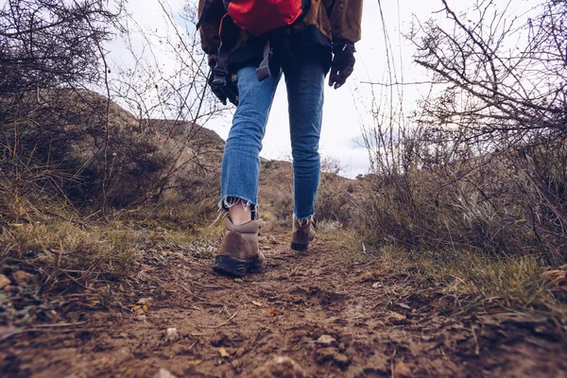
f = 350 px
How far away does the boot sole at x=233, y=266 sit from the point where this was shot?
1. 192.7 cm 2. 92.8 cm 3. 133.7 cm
2
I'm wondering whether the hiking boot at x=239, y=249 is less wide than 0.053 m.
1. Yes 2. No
2
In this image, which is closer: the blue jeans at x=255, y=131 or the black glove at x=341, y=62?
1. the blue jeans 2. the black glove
1
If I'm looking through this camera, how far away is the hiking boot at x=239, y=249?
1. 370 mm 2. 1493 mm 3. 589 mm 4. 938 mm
4
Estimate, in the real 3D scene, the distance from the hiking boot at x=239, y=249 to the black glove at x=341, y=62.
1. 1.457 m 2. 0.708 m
2
